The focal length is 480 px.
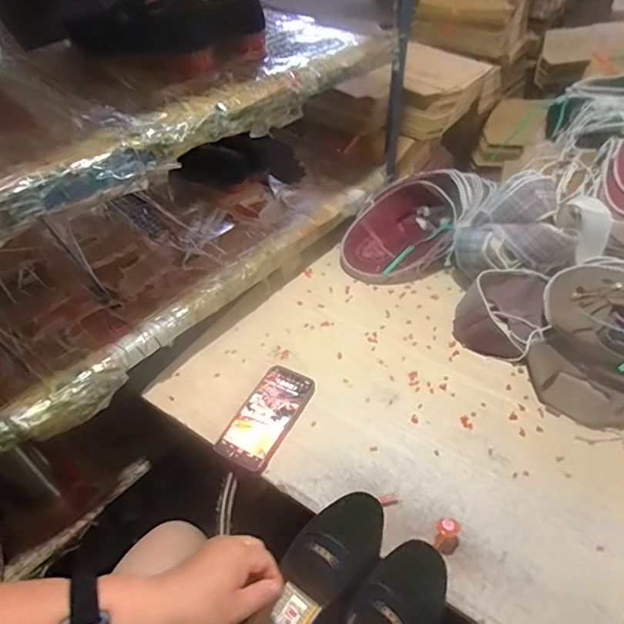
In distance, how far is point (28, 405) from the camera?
619 millimetres

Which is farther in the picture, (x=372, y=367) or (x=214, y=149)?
(x=214, y=149)

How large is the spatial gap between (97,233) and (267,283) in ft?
1.087

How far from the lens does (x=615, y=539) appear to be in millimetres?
584

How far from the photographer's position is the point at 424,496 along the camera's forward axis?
2.055 feet

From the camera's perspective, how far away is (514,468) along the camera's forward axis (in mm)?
649

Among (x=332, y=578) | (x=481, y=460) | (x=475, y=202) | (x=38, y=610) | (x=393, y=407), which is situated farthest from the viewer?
(x=475, y=202)

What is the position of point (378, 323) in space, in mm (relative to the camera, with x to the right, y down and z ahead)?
(116, 19, 844)

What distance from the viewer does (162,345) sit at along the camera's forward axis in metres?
0.736

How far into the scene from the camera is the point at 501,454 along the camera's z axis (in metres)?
0.663

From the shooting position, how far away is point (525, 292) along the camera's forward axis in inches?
32.82

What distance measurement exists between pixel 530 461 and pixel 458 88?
82.7cm

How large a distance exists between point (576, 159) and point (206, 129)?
0.770 m

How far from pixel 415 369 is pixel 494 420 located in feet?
0.447

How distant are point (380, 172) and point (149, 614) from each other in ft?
2.888

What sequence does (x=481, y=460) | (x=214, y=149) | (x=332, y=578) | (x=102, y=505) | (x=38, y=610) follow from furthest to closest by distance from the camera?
(x=214, y=149) → (x=102, y=505) → (x=481, y=460) → (x=332, y=578) → (x=38, y=610)

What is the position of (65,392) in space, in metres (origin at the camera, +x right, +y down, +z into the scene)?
(-0.324, 0.106, 0.637)

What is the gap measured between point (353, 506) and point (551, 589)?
0.235 meters

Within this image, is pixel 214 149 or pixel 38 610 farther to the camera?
pixel 214 149

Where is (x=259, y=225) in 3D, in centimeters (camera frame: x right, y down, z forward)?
(-9.8, -16.1, 90.3)

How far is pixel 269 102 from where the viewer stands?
671mm

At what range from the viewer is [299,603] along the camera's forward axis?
53.7cm

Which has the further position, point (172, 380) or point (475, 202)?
point (475, 202)
